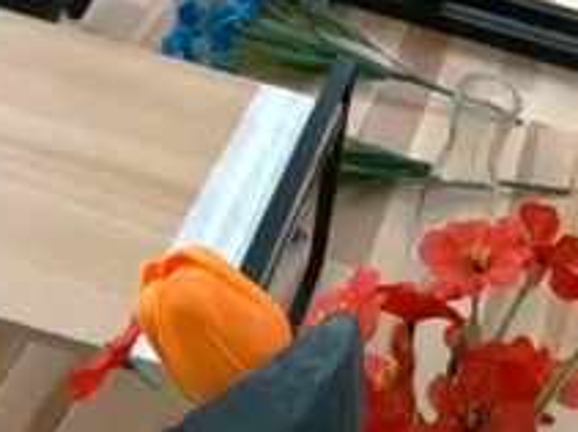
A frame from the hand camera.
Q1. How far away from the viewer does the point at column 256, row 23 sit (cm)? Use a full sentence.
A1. Along the camera's viewing axis, the point at column 256, row 23 is 78.0 cm out.

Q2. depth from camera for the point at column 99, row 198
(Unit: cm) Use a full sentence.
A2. The point at column 99, row 198 is at a depth of 46.0 cm.

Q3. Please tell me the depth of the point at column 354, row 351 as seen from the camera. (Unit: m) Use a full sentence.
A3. The point at column 354, row 351 lies at roughly 0.102 m from the camera.

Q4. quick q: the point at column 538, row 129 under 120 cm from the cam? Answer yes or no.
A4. yes

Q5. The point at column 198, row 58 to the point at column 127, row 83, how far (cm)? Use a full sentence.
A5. The segment joining the point at column 198, row 58 and the point at column 127, row 83 has a length of 24.5 cm.

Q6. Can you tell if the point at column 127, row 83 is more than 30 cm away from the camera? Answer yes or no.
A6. yes

